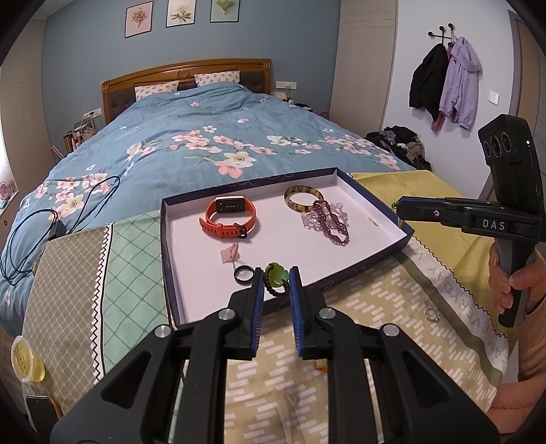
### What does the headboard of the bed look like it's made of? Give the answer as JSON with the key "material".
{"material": "wood"}

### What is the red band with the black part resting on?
The white surface of the tray

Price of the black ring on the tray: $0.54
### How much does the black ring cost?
The black ring costs $0.54.

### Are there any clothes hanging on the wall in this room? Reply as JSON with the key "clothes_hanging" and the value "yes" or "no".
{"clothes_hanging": "yes"}

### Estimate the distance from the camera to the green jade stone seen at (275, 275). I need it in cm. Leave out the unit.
12.6

